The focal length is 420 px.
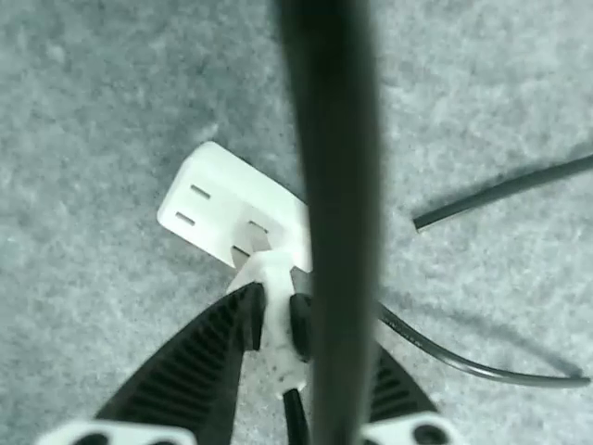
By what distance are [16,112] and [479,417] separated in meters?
0.220

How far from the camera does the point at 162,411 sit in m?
0.081

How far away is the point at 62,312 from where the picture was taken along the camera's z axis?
17.0cm

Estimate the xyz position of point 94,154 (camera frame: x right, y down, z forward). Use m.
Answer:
(-0.073, -0.024, 0.144)

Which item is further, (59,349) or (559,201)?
(59,349)

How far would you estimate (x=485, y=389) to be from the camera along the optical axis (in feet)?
0.601

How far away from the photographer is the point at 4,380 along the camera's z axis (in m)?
0.184

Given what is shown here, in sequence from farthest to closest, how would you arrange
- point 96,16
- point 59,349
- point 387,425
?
point 59,349
point 96,16
point 387,425

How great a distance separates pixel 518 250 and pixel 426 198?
42 millimetres

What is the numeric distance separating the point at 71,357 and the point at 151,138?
4.14 inches

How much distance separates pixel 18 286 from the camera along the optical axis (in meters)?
0.164

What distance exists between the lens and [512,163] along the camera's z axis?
149 mm

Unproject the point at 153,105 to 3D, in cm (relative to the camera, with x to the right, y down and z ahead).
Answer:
(-5.1, -3.9, 13.9)

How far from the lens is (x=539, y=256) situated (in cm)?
16.2

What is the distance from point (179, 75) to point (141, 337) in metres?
0.108

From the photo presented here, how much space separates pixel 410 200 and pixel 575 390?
11.8 cm

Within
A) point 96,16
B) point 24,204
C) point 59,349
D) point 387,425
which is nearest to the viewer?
point 387,425

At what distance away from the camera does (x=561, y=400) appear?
183mm

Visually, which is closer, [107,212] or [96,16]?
[96,16]

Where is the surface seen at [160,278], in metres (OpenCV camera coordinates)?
(-0.057, 0.022, 0.164)

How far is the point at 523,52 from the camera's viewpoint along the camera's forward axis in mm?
134

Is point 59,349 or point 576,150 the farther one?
point 59,349

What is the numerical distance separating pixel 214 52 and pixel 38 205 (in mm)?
84
